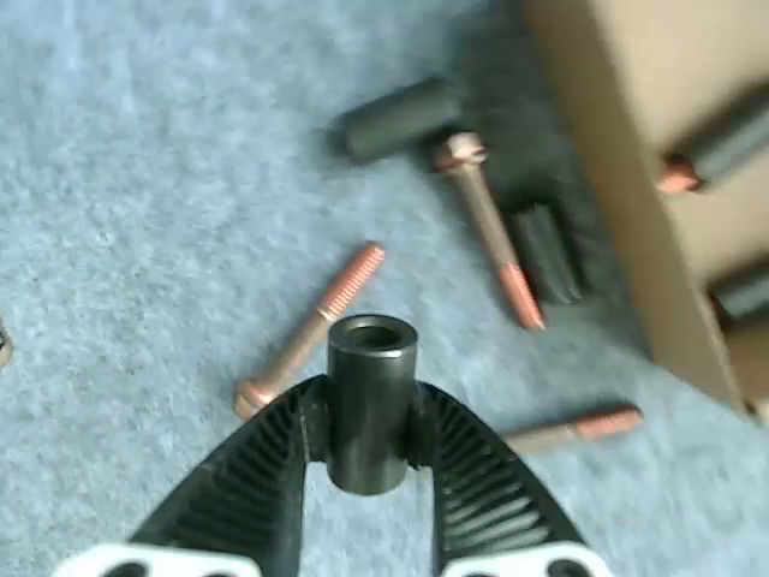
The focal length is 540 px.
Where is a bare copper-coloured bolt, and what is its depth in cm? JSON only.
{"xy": [255, 393], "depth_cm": 18.5}
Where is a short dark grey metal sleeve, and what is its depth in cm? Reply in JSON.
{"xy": [358, 444], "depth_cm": 11.0}
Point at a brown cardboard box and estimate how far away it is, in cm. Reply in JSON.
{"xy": [607, 54], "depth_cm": 13.6}
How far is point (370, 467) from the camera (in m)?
0.112
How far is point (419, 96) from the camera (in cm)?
16.7
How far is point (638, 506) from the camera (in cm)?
22.0
